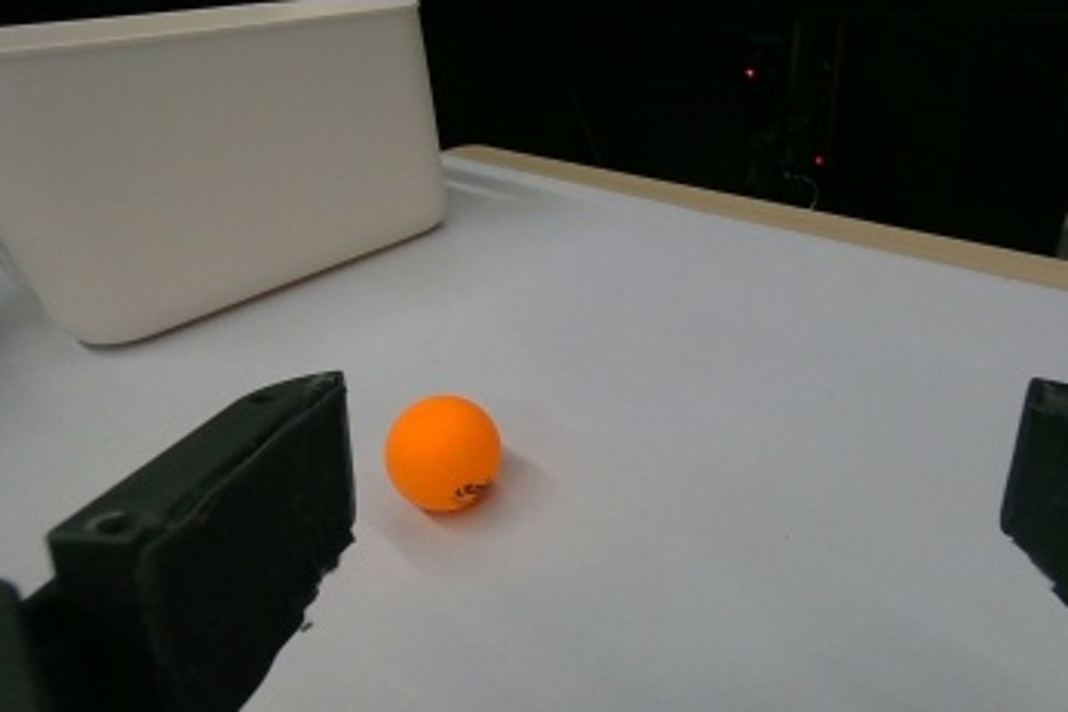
[INFO] estimated width of the orange ball (cm): 3.9
[INFO] camera-to-orange ball distance (cm): 22.2
